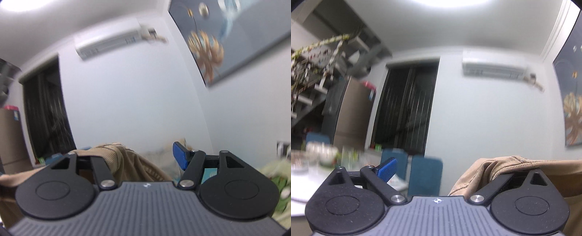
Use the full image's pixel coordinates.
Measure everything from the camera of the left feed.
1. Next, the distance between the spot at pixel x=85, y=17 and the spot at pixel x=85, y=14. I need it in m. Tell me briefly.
Approximately 0.05 meters.
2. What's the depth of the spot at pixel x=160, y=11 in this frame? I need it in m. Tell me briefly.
Roughly 1.45 meters.
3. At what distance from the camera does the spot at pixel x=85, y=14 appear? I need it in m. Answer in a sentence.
I'd say 1.23 meters.
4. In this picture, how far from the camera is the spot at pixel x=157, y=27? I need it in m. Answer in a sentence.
It's roughly 1.53 meters from the lens.
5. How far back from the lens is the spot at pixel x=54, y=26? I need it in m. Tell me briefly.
Around 1.16 meters.
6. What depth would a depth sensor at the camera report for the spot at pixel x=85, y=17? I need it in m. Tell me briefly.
Maybe 1.27 meters.
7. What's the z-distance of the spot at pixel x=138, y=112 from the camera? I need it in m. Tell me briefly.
Looks like 1.47 meters.
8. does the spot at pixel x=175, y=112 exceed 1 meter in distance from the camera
Yep
